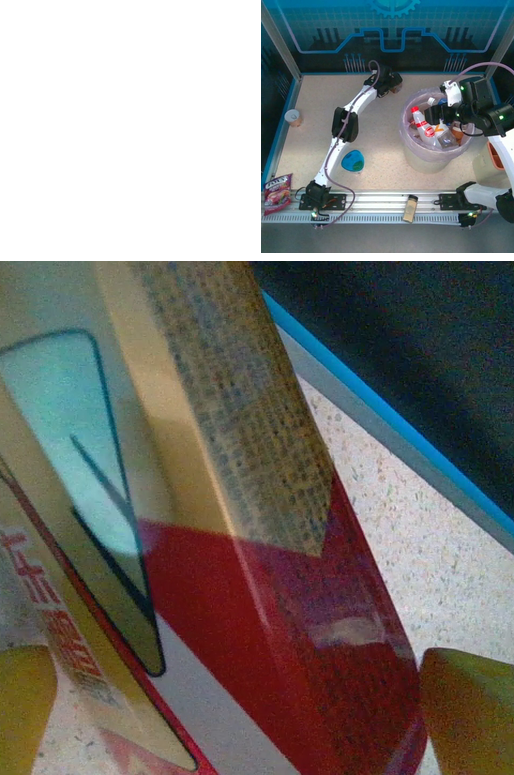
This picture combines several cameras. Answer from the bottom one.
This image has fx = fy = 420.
**Question:** What's the left-right and up-down distance between where the gripper is pointing and the plastic bottle near (239, 583)?
**Answer:** Right by 1 millimetre, up by 36 millimetres.

**Question:** Along the viewing direction, how far away is the plastic bottle near (239, 583)?
**Answer:** 62 millimetres.

